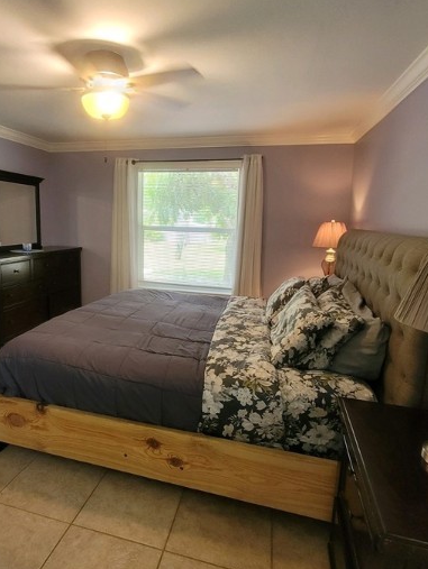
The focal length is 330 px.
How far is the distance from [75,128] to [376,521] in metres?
3.80

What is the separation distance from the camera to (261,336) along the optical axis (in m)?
2.11

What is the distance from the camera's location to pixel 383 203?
258 centimetres

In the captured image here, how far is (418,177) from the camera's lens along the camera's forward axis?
2.03 meters

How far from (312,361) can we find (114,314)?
1402 mm

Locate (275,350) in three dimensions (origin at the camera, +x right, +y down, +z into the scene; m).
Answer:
(0.29, 0.33, 1.74)

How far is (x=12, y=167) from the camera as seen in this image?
11.3ft

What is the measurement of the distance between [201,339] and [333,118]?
2.39m

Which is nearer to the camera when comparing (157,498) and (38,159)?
(157,498)

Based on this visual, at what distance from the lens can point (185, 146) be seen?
12.3 feet

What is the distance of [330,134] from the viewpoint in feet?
11.6

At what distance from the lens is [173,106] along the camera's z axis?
2.67 meters

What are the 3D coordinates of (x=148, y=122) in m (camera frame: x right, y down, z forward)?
(-0.67, -1.60, 3.13)

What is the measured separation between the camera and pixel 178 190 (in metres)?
3.92

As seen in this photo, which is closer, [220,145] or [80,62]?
[80,62]

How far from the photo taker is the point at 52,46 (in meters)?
1.67

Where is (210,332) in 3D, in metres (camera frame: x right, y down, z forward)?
(-0.04, 0.31, 2.17)

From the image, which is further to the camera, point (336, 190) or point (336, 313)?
point (336, 190)

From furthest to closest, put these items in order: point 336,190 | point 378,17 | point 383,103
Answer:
point 336,190
point 383,103
point 378,17

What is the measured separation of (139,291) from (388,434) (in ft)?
7.88

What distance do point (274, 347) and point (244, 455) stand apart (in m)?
0.54

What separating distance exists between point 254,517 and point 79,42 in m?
2.59

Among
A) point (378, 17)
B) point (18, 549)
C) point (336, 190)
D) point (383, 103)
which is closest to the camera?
point (18, 549)
